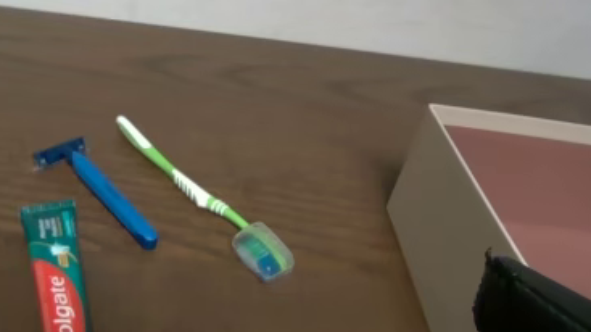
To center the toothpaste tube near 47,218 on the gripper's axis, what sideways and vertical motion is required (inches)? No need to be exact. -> Shift 4 inches left and 5 inches down.
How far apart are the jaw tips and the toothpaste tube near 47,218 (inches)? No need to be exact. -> 10 inches.
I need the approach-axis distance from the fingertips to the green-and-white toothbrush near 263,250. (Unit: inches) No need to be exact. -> 7 inches.
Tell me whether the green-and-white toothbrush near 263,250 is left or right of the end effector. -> Right.
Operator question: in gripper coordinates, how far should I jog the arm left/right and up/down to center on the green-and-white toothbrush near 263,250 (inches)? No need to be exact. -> 1 inch right, 6 inches down.
